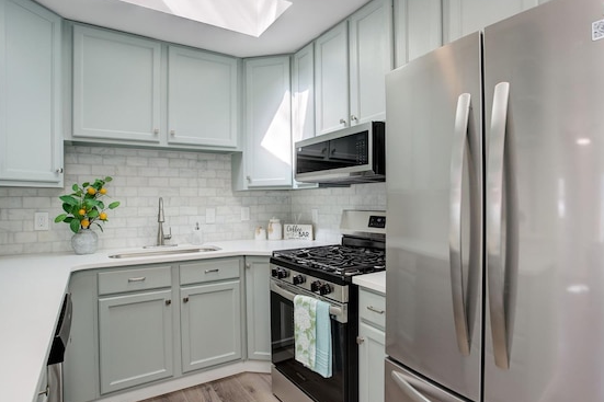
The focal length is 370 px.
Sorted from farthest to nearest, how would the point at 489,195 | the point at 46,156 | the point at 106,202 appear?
the point at 106,202, the point at 46,156, the point at 489,195

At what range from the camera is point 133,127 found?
2.66m

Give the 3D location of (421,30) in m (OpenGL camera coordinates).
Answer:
(0.60, 0.85, -1.82)

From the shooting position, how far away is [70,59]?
2.48 meters

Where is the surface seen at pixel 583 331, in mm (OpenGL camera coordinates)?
(650, -301, -804)

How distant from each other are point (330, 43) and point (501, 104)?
1.77 m

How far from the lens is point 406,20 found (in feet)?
6.28

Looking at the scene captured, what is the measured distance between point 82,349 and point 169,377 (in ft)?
1.86

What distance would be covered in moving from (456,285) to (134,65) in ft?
8.45

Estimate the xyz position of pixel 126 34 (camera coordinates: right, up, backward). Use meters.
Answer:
(-1.20, 1.15, -2.63)

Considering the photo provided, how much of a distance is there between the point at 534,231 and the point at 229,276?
2.14 metres

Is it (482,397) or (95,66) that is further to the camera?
(95,66)

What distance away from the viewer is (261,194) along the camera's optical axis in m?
3.45

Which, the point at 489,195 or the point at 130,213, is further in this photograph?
the point at 130,213

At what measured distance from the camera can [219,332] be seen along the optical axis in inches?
103

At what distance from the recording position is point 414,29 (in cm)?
186

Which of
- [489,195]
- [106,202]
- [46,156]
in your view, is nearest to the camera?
[489,195]

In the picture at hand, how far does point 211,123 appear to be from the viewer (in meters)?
2.93

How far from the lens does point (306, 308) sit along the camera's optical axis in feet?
6.47

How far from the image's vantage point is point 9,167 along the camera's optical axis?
2.13 meters

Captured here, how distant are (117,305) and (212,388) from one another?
859 mm

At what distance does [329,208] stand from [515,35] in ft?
7.01

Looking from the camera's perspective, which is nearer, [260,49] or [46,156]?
[46,156]
